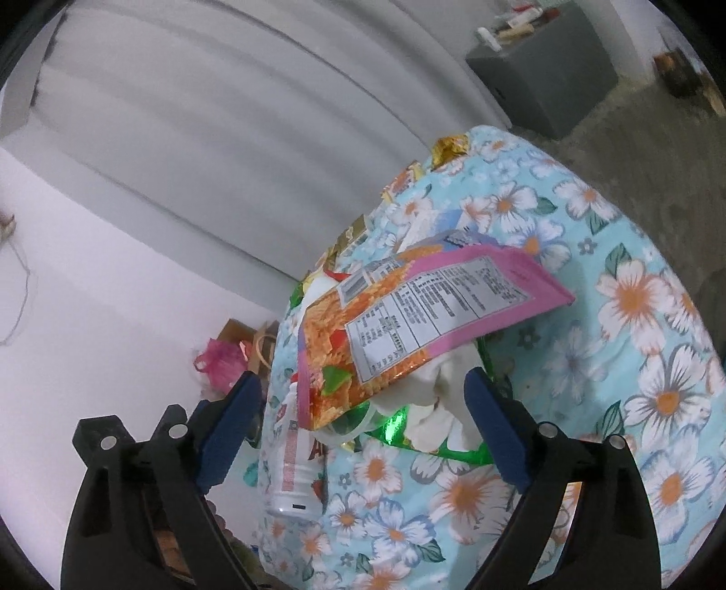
Question: Estimate depth: the snack bag at pixel 409,322.
[a] 16.4cm [b] 32.0cm
Answer: a

Question: Not the pixel distance, the real one: how far is the snack bag at pixel 409,322 from the surface at 387,82?
[a] 98.4cm [b] 293.9cm [c] 56.9cm [d] 170.1cm
Answer: a

Question: Which of the surface at 267,111 and the surface at 135,380 is the camera farther from?
[a] the surface at 267,111 [b] the surface at 135,380
Answer: b

Question: Of the two, the surface at 230,84 and the surface at 354,306, which one is farther back?
[a] the surface at 354,306 [b] the surface at 230,84
Answer: b

Question: Give the depth of the surface at 236,109 relative to the camera.
[a] 77.0cm [b] 324.9cm [c] 158.1cm
Answer: a

Question: Can you tell how far the surface at 474,102 is from the camera?
[a] 81.8cm [b] 153.7cm [c] 288.9cm
Answer: a

Question: Between the surface at 135,380 and the surface at 236,109, what's the distance?
[a] 63.7cm [b] 134.4cm [c] 283.8cm [d] 30.2cm
Answer: b

Question: Distance of the surface at 387,82 from the lens?
[a] 121.1cm [b] 192.2cm [c] 76.3cm [d] 305.1cm
Answer: c

